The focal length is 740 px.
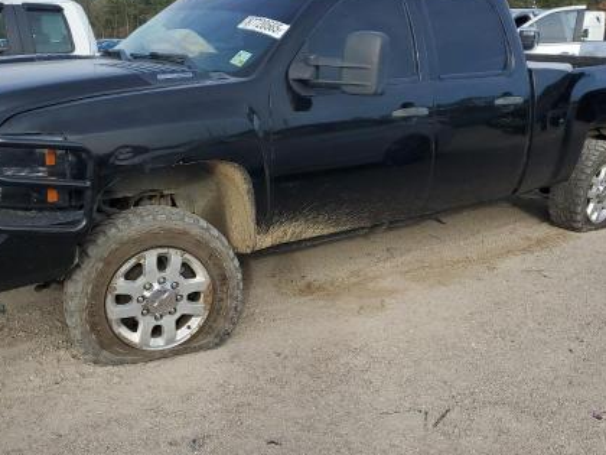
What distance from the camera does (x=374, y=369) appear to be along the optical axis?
3.76 metres

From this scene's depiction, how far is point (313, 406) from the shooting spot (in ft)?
11.1

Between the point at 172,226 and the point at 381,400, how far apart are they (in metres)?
1.27

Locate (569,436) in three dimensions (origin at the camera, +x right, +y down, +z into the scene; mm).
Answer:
(1107, 869, 3214)

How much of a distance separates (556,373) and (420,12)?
7.48 feet

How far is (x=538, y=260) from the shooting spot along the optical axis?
18.1 feet

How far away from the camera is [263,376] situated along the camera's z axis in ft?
12.0

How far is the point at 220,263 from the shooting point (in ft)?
12.3

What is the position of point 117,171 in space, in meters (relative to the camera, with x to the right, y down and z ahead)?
(-0.84, -0.26, 3.33)

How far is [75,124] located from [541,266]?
3.55 metres

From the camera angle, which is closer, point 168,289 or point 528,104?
point 168,289

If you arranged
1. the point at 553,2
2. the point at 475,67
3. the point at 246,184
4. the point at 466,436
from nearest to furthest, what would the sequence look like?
the point at 466,436 < the point at 246,184 < the point at 475,67 < the point at 553,2

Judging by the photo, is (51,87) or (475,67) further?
(475,67)

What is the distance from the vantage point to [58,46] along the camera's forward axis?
7485 millimetres

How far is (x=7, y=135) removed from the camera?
3.07 metres

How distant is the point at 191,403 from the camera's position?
3.37m

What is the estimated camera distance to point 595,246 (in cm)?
594

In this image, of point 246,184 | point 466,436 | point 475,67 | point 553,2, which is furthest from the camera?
point 553,2

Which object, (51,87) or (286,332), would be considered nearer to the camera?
(51,87)

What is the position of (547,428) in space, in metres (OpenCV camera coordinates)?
(1.04, 0.85, 3.27)

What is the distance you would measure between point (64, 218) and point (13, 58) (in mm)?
1627

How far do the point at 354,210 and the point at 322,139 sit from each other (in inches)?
21.6

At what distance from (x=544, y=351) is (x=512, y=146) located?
168cm
